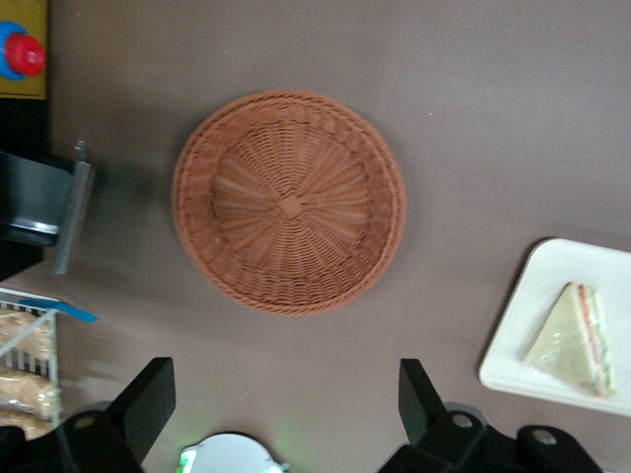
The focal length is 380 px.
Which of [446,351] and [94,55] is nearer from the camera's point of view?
[94,55]

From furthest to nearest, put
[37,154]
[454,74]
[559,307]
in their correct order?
[559,307]
[37,154]
[454,74]

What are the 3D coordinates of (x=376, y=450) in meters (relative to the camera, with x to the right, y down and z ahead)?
(0.106, 0.381, 0.693)

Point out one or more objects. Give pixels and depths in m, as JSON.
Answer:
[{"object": "sandwich", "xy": [577, 340], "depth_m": 0.583}, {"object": "cream tray", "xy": [552, 286], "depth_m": 0.554}, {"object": "reddish-brown wicker basket", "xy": [288, 202], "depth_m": 0.514}]

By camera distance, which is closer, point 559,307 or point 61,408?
point 559,307

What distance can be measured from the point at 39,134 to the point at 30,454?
1.741 ft

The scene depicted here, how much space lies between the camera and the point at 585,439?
0.657 metres

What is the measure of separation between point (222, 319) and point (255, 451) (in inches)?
10.24

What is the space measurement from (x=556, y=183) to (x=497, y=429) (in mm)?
432

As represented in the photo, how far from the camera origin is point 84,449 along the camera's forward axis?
0.093 metres

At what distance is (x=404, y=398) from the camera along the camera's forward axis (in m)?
0.136

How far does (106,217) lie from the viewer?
0.558 metres

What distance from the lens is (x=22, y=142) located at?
47.0cm

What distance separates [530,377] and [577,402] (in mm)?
96

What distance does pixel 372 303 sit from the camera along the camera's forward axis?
1.914 feet

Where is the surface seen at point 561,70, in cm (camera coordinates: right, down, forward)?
(29.2, -20.5, 45.6)

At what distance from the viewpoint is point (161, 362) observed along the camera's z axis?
14.0 cm

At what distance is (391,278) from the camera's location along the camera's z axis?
56.7 cm
